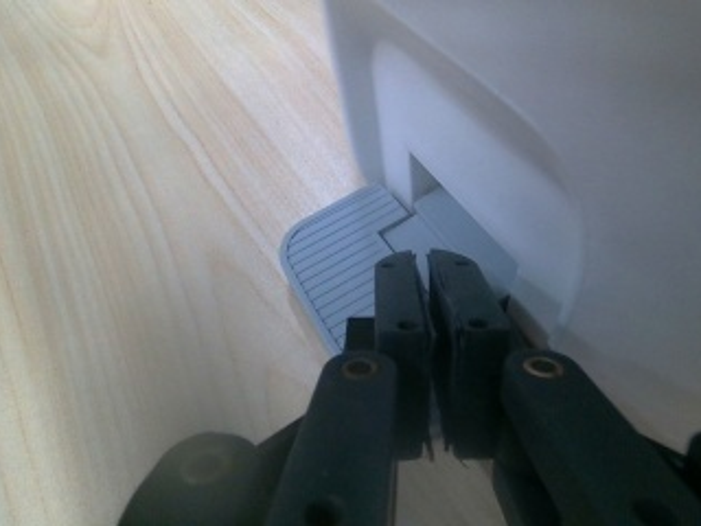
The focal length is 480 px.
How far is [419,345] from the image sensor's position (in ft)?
0.248

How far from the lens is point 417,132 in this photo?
107 mm

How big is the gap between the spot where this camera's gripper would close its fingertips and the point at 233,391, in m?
0.054

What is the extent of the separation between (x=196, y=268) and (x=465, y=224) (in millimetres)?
82

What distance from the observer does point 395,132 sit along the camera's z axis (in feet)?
0.389

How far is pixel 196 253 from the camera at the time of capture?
15.0cm

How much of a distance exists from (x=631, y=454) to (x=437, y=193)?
7.9cm

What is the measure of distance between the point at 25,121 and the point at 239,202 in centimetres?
10.9

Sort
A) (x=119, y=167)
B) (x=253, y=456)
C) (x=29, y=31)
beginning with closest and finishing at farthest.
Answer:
1. (x=253, y=456)
2. (x=119, y=167)
3. (x=29, y=31)

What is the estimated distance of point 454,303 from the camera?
8.2cm

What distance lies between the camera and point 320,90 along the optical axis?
0.189 meters

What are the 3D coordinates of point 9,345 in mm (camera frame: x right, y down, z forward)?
(-95, 23, 139)

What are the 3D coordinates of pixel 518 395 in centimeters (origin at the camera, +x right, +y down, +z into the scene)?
(2.3, 1.8, 6.4)

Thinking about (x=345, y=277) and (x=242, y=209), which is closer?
(x=345, y=277)

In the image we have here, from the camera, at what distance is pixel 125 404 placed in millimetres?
125

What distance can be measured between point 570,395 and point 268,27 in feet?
0.704

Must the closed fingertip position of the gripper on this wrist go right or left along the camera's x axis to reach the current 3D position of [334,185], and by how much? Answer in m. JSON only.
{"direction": "left", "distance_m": 0.021}

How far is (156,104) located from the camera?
0.196 metres

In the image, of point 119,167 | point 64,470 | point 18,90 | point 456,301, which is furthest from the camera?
point 18,90

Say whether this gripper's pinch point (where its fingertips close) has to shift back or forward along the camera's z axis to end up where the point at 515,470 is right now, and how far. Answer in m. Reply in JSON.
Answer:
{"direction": "back", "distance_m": 0.044}

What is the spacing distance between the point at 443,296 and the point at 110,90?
18.4 centimetres

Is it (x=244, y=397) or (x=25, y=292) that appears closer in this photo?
(x=244, y=397)

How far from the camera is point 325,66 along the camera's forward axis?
19.9 cm

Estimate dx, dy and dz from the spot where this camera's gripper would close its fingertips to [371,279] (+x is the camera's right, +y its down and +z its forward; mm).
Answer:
(-11, -2, 4)

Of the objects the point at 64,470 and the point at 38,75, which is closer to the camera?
the point at 64,470

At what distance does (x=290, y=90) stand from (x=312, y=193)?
58 millimetres

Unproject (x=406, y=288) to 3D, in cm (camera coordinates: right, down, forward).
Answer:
(1.0, 0.5, 8.8)
